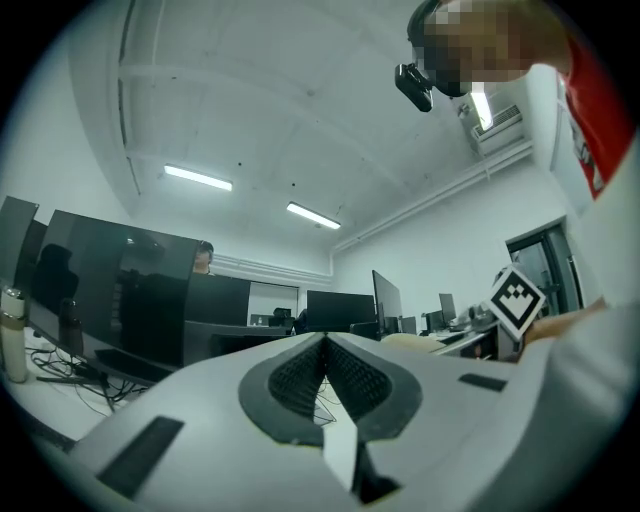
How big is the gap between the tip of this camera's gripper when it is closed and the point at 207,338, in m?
0.52

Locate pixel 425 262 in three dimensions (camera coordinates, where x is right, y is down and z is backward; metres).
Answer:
(1.861, 0.123, -2.369)

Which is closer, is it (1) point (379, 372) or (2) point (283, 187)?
(1) point (379, 372)

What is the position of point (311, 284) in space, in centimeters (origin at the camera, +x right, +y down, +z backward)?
(-24.9, 78.2, -401.0)

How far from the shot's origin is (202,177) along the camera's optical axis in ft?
5.96

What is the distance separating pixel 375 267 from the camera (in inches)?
124.30

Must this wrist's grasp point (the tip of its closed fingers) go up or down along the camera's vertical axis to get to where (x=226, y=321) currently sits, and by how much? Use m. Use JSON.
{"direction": "down", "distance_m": 0.247}

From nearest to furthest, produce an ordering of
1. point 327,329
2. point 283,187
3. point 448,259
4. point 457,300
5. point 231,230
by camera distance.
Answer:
1. point 327,329
2. point 457,300
3. point 448,259
4. point 283,187
5. point 231,230

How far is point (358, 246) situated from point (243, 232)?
9.155 feet

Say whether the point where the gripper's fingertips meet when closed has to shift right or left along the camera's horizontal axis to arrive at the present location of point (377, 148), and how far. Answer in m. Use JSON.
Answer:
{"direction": "right", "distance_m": 0.917}

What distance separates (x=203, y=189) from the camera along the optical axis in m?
2.61

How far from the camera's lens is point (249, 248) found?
10.810 feet

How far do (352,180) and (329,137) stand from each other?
0.95 metres

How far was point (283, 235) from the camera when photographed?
3829 mm

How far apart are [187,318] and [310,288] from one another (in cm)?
359.0

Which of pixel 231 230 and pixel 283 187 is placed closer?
pixel 283 187

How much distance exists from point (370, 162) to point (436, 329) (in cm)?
258.9

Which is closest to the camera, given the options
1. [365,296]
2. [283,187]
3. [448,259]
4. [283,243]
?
[365,296]

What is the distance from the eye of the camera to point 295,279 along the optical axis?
148.04 inches

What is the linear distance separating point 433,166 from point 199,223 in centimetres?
494.6

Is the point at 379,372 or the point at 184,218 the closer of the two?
the point at 379,372

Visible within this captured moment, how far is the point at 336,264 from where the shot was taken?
13.555 ft

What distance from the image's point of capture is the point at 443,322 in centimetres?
151.9

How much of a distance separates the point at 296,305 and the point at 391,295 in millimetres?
3479

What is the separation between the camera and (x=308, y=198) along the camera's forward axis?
10.215 ft

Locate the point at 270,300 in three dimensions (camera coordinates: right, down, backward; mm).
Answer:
(-1239, 1111, -3538)

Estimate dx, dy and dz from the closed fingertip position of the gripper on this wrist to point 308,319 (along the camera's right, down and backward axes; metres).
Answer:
(-0.082, 0.333, -0.758)
